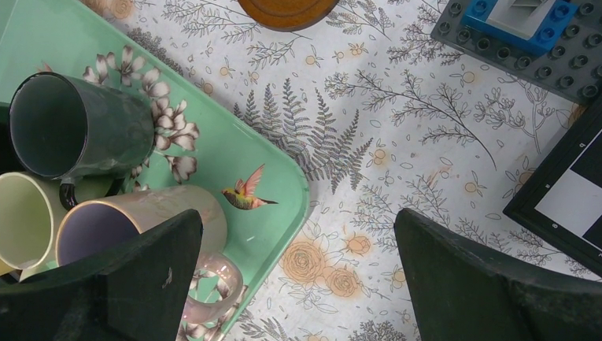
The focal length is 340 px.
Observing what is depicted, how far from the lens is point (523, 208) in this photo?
25.2 cm

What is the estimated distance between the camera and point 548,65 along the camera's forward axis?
0.250 m

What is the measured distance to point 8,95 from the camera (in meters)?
0.417

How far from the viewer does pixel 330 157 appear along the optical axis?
0.312 meters

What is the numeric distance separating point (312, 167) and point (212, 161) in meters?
0.102

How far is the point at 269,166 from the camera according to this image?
0.325 metres

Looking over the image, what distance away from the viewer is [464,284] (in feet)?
0.285

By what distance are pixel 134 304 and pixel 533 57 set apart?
300 millimetres

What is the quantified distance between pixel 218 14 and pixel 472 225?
305mm

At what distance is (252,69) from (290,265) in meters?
0.192

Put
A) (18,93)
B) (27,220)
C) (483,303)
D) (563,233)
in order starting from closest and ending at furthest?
(483,303) < (563,233) < (18,93) < (27,220)

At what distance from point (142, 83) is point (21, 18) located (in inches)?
7.63

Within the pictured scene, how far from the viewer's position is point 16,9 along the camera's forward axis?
0.405 metres

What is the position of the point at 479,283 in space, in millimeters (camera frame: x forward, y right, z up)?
(79, 42, -27)

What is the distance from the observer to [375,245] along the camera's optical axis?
0.997 ft

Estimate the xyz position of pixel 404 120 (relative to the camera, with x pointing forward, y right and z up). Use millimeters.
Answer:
(292, 88, 43)

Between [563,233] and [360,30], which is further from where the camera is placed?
[360,30]

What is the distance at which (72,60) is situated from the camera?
0.385 meters

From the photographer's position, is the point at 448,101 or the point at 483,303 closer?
the point at 483,303

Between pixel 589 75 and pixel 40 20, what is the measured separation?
54.8cm

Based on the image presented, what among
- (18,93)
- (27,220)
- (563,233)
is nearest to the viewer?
(563,233)

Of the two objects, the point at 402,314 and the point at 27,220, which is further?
the point at 27,220

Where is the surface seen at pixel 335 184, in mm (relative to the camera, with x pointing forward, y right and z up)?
(311, 32, -13)
